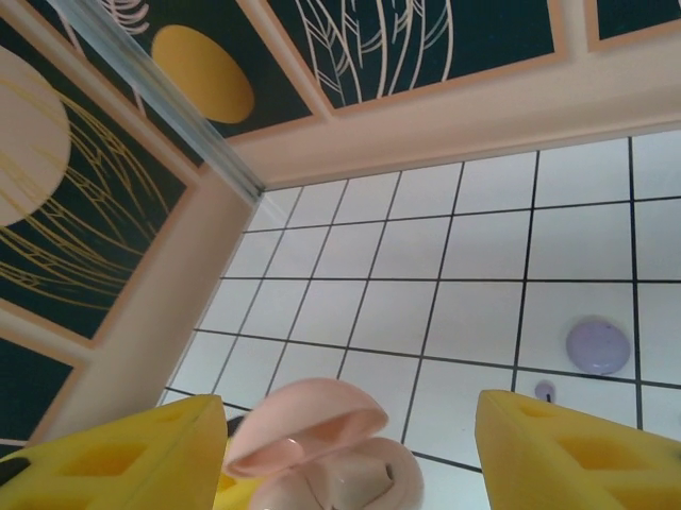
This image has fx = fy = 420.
Prompt: In the camera image, which side of the lilac earbud at (545, 391) is the gripper on: left or right?
Response: left

Prompt: Is the end effector's horizontal position to the right of the lilac case at (598, 345)?
Response: no

Prompt: If the gripper moves 30 cm forward, will its fingertips overshoot the lilac case at (598, 345)?
Response: yes

Prompt: do the fingertips undershoot the lilac earbud at (545, 391) when the gripper goes 30 cm forward?
Response: no

